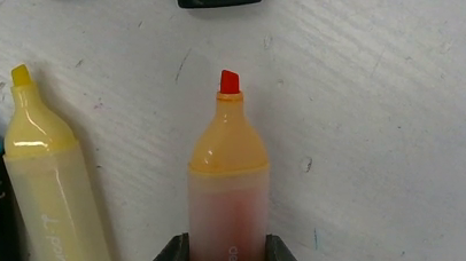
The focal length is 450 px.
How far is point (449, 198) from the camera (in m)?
0.152
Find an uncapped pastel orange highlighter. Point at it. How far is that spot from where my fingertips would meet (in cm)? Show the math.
Where the fingertips would meet: pixel (226, 224), depth: about 14.9 cm
Uncapped pastel orange highlighter: pixel (227, 163), depth: about 12.1 cm
Ahead = object depth - fingertip depth = 12.1 - 14.9 = -2.8 cm
Right of the fingertips: about 0.1 cm
Down from the fingertips: about -2.0 cm
Straight-line distance = sqrt(ahead^2 + right^2 + down^2) = sqrt((-2.8)^2 + 0.1^2 + (-2.0)^2) = 3.4 cm
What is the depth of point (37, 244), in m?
0.145
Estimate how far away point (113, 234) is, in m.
0.156
